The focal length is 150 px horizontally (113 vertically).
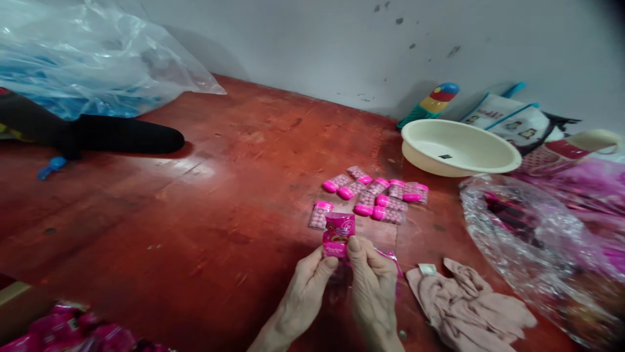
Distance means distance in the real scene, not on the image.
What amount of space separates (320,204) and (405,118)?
0.57m

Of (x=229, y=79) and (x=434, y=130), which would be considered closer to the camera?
(x=434, y=130)

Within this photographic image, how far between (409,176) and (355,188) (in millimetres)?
197

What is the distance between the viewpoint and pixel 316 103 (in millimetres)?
671

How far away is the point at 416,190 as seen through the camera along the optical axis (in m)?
0.39

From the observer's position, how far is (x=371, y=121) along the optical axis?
0.64m

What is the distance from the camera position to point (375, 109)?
677mm

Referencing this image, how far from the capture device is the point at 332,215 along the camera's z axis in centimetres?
19.7

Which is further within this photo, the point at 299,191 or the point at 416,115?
the point at 416,115

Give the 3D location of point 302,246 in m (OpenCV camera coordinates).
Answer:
(-0.024, 0.175, 0.282)

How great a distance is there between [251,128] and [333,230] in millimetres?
475

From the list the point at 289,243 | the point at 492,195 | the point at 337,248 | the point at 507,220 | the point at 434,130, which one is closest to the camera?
the point at 337,248

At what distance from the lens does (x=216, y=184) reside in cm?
34.1

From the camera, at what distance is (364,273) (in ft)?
0.57

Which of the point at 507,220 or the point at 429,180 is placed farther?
the point at 429,180

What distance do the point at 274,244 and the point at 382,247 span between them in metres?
0.21

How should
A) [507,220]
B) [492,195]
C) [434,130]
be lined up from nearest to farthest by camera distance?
[507,220]
[492,195]
[434,130]

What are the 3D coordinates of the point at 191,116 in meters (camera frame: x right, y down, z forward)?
(-0.402, -0.249, 0.495)

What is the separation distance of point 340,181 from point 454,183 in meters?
0.36

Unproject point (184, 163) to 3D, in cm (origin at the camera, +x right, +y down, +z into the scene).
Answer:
(-31.8, -3.8, 37.0)

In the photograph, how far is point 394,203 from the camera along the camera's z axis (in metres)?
0.37

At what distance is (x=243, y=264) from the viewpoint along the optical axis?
9.89 inches

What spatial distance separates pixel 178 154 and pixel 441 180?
2.442 feet
